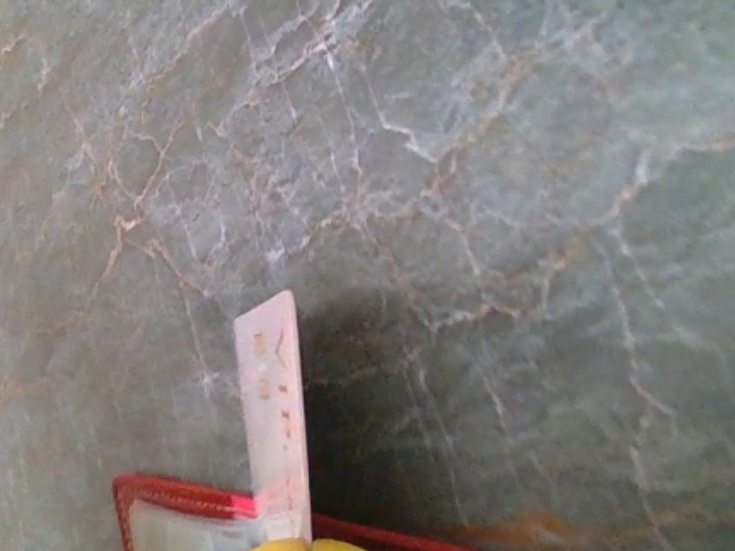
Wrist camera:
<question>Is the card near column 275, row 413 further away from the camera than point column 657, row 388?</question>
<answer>Yes</answer>
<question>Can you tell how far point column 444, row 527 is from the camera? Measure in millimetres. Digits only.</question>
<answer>103</answer>
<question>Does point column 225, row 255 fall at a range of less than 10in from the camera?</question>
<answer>Yes</answer>
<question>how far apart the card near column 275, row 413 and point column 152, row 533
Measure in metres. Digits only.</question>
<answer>0.074</answer>
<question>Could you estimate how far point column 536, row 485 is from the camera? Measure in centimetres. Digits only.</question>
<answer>9.2</answer>
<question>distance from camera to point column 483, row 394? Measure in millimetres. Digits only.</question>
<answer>97</answer>
